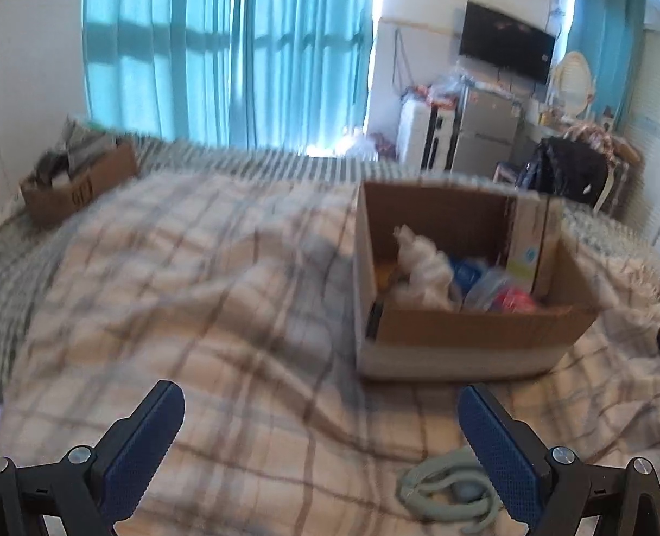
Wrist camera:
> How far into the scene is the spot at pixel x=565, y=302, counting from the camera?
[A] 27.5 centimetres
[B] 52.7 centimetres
A
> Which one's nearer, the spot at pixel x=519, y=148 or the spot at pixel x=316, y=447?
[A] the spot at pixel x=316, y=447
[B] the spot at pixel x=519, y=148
A
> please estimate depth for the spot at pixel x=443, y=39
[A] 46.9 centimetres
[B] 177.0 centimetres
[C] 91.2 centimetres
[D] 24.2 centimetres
B
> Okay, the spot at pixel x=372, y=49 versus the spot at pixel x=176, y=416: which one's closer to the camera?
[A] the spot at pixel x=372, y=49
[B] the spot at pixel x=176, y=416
B
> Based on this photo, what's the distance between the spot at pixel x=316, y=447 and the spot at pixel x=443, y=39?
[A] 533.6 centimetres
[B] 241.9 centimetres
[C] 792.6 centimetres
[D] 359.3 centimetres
B
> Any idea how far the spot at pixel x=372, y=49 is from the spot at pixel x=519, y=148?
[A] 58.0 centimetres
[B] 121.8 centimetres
B
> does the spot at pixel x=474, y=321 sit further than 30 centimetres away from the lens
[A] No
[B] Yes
A
